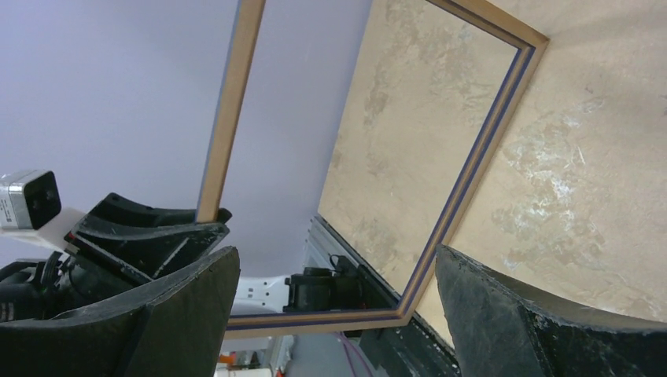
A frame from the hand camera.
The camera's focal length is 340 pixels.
From the camera's viewpoint, the closer of point x=117, y=168 and point x=462, y=158 is point x=462, y=158.
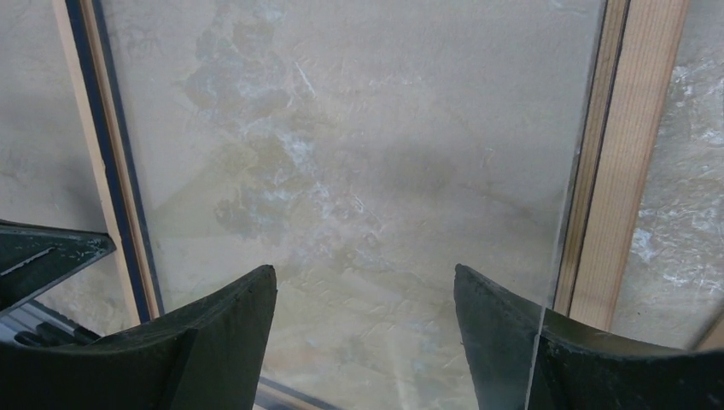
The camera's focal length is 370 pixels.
From the camera's viewpoint, the closer of point x=480, y=189 and point x=687, y=136 is point x=687, y=136.
